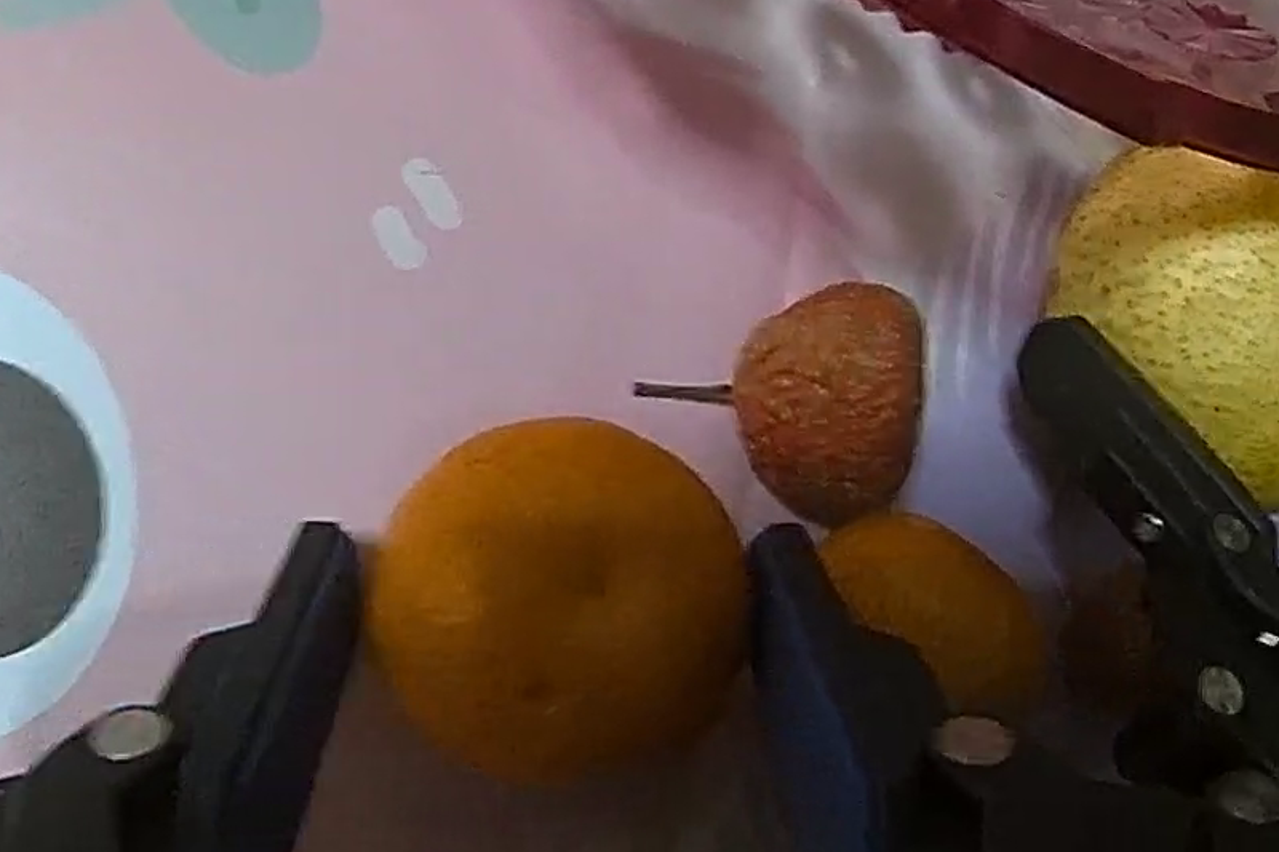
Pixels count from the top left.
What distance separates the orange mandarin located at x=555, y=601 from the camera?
About 10.1 cm.
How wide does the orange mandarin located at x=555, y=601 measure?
About 4.3 cm.
